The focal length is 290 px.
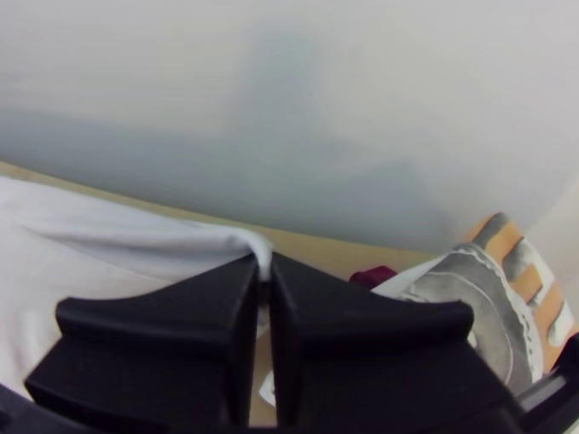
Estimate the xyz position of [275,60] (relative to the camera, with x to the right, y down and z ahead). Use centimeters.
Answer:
(-1.1, -14.1, 23.8)

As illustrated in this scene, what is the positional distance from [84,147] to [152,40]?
183mm

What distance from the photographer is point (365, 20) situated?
0.677ft

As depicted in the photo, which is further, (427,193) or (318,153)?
(427,193)

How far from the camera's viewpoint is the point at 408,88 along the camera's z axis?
26.0cm

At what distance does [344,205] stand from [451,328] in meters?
0.359

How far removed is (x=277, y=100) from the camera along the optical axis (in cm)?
27.2

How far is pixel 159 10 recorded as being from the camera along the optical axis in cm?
18.9

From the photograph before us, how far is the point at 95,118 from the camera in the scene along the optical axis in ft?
0.891

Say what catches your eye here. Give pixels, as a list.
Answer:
- shirt (112,236)

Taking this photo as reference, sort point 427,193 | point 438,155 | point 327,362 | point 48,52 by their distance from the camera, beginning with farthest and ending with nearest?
point 427,193, point 438,155, point 48,52, point 327,362

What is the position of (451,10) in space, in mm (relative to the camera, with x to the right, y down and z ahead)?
(156, -181, 188)

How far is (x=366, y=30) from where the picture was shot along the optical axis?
0.214 meters

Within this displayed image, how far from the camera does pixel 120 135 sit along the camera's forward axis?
0.294 m

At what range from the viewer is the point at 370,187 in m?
0.370

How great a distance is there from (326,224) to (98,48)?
14.52 inches

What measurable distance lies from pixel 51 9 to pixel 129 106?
0.484ft

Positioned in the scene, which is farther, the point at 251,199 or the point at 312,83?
the point at 251,199
